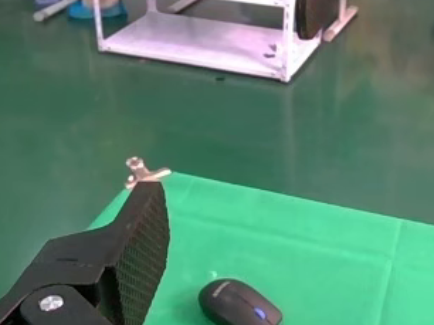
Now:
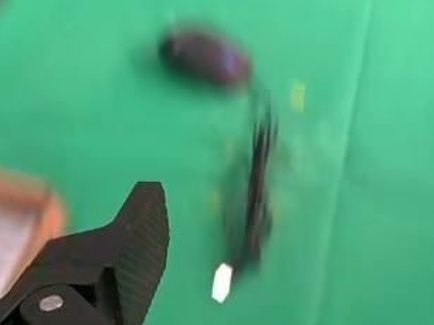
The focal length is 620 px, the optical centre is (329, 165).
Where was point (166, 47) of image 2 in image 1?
[210, 298]
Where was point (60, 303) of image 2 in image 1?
on the gripper
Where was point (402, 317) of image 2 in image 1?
out of view
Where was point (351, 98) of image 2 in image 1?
out of view
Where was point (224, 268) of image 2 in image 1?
out of view
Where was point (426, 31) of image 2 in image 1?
out of view
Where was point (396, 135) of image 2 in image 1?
out of view
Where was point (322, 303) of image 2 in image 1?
out of view
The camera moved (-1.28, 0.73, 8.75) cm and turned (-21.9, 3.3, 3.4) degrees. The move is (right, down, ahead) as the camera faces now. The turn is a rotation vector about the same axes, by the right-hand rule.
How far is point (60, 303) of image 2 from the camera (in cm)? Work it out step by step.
Match in image 1: it moves with the camera, so can't triangulate
Estimated depth ≈ 10.6 cm
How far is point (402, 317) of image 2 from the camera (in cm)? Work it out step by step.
Match in image 1: out of view, so can't triangulate
Estimated depth ≈ 51.5 cm
